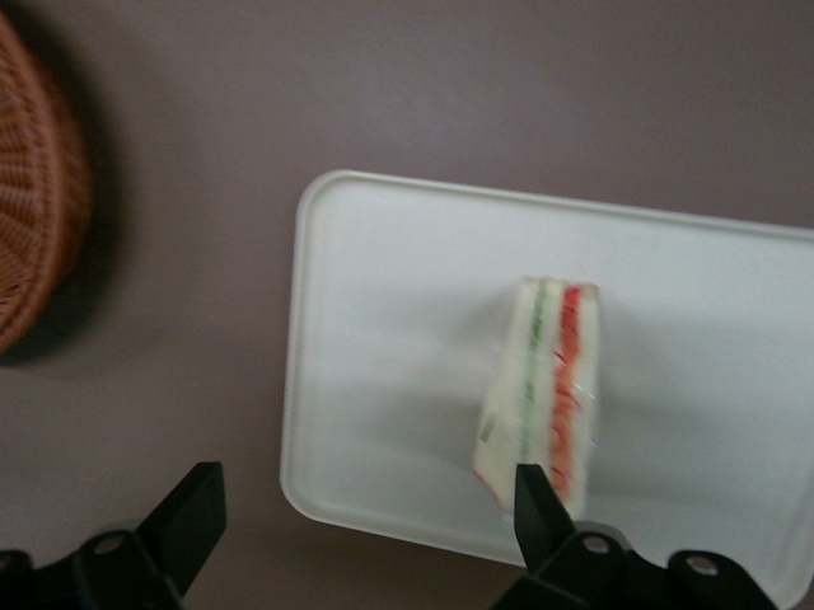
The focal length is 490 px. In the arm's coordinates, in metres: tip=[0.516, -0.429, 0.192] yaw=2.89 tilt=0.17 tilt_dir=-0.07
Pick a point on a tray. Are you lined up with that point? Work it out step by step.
Tray: at (411, 267)
Going straight down, the gripper lands at: (437, 334)
Gap right in the image ≈ -0.017 m
Gap up in the image ≈ 0.047 m
Image right, in the arm's axes = (cos(yaw), sin(yaw)) = (cos(2.89), sin(2.89)) = (-0.969, 0.249)
Image up, in the arm's axes = (-sin(yaw), cos(yaw)) = (-0.249, -0.969)
Move = gap right × image right + gap up × image up = -0.017 × (-0.969, 0.249) + 0.047 × (-0.249, -0.969) = (0.005, -0.050) m
Goal = tip + move = (0.516, -0.429) + (0.005, -0.050) = (0.521, -0.479) m
Length of the move = √(0.005² + (-0.050)²) = 0.050 m
Lined up (within 0.02 m)? 0.050 ≥ 0.02, so no
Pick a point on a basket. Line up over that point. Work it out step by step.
Basket: at (46, 189)
Going straight down, the gripper lands at: (437, 334)
Gap right in the image ≈ -0.238 m
Gap up in the image ≈ 0.101 m
Image right, in the arm's axes = (cos(yaw), sin(yaw)) = (cos(2.89), sin(2.89)) = (-0.969, 0.249)
Image up, in the arm's axes = (-sin(yaw), cos(yaw)) = (-0.249, -0.969)
Move = gap right × image right + gap up × image up = -0.238 × (-0.969, 0.249) + 0.101 × (-0.249, -0.969) = (0.205, -0.157) m
Goal = tip + move = (0.516, -0.429) + (0.205, -0.157) = (0.721, -0.586) m
Length of the move = √(0.205² + (-0.157)²) = 0.258 m
Lined up to begin with (within 0.02 m)? 0.258 ≥ 0.02, so no
